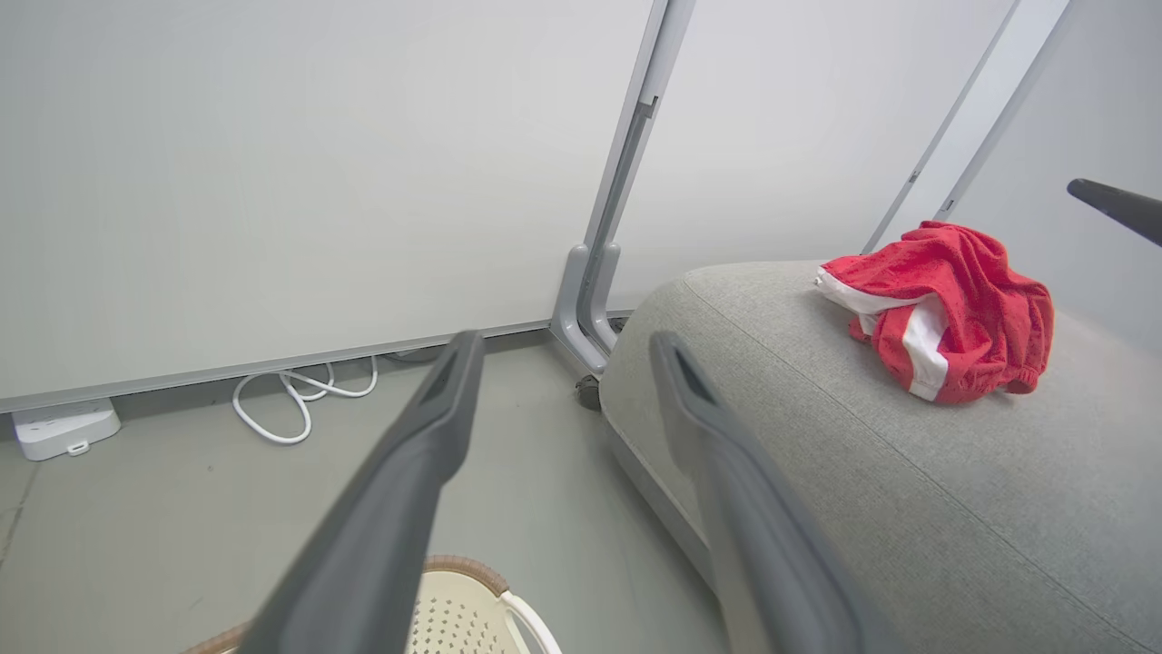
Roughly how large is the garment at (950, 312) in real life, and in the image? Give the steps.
Actual size: about 17.8 cm
Edge pixels: (885, 246), (1028, 392)
Size in the image = sqrt((1028 - 885)^2 + (392 - 246)^2) = 204 px
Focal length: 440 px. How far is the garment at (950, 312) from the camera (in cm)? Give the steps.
Depth = focal length * actual size / size in the image = 440 * 17.8 / 204 = 38.4 cm
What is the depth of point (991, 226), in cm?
112.9
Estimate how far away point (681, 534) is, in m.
0.52
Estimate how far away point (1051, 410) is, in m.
0.39
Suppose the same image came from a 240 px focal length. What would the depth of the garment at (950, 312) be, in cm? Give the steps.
Depth = focal length * actual size / size in the image = 240 * 17.8 / 204 = 20.9 cm
